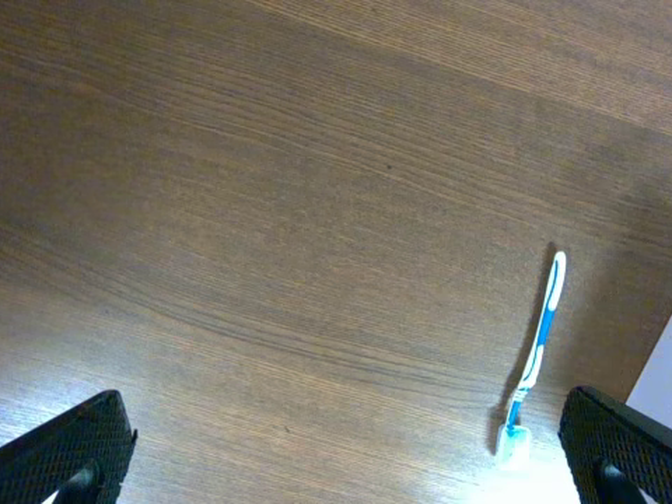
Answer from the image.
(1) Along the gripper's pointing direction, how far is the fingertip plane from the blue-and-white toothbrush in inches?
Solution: About 8.1 in along the axis.
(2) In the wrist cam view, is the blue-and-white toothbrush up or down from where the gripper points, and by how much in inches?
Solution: Nudge it 10.0 in down.
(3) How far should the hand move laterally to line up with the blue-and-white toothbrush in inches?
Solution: 5.5 in right or so.
